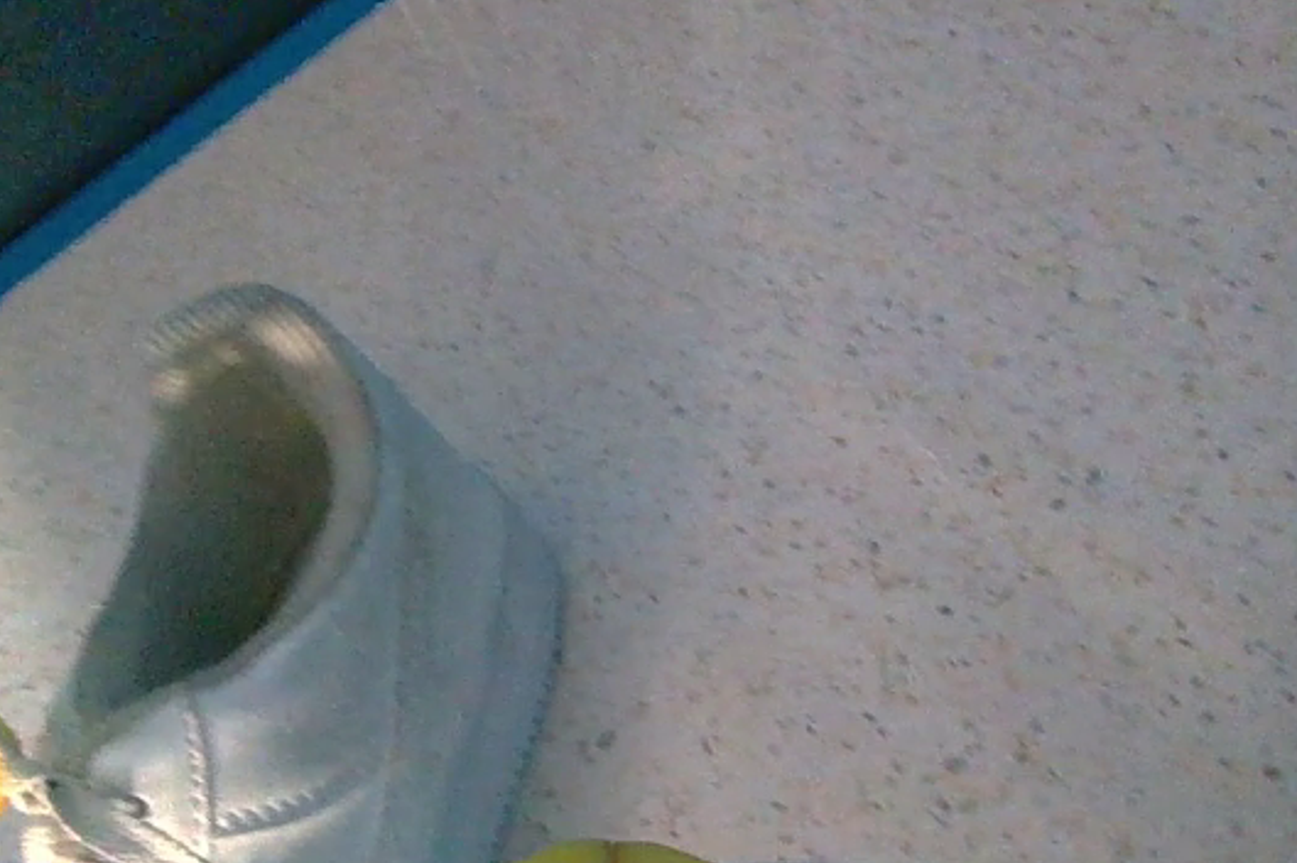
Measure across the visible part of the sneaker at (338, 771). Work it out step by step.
True size: about 10.4 cm
Edge pixels: (76, 660), (498, 840)
Size in pixels = sqrt((498 - 76)^2 + (840 - 660)^2) = 459 px
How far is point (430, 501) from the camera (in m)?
0.203
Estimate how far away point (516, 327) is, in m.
0.338
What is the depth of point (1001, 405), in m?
0.262
